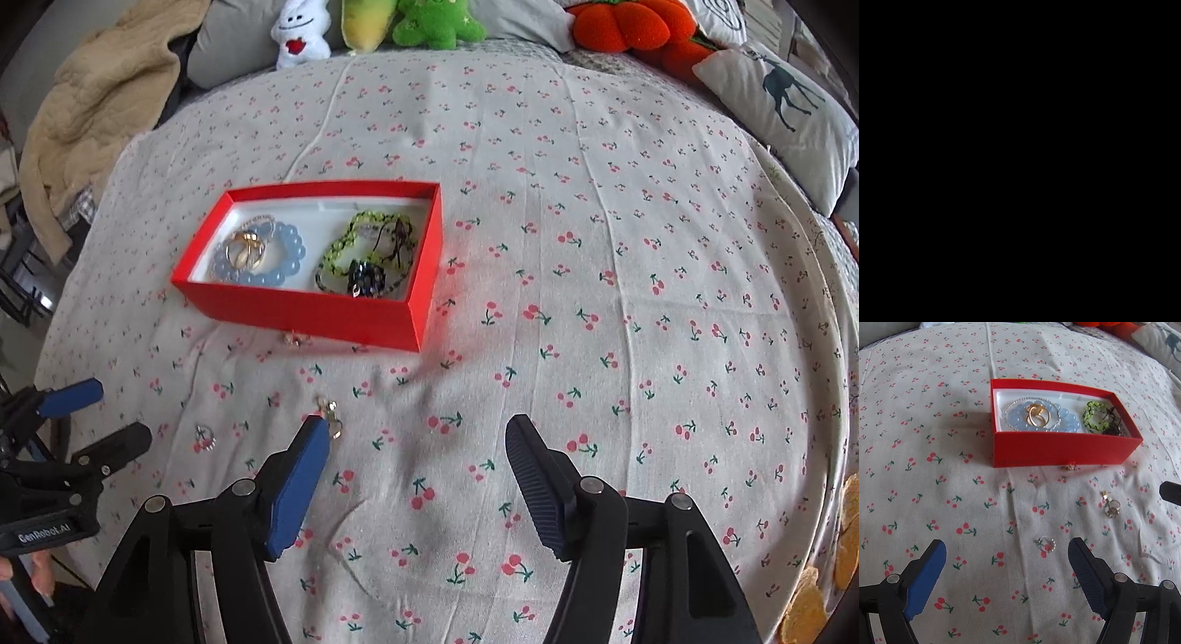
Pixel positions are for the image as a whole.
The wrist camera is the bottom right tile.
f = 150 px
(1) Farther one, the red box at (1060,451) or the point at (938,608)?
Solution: The red box at (1060,451)
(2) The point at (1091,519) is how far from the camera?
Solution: About 188 millimetres
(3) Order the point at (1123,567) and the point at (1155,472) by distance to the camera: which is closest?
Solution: The point at (1123,567)
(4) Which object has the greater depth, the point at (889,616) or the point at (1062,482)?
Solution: The point at (1062,482)
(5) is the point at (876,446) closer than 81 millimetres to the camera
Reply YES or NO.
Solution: NO
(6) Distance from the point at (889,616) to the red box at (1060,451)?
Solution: About 194 millimetres
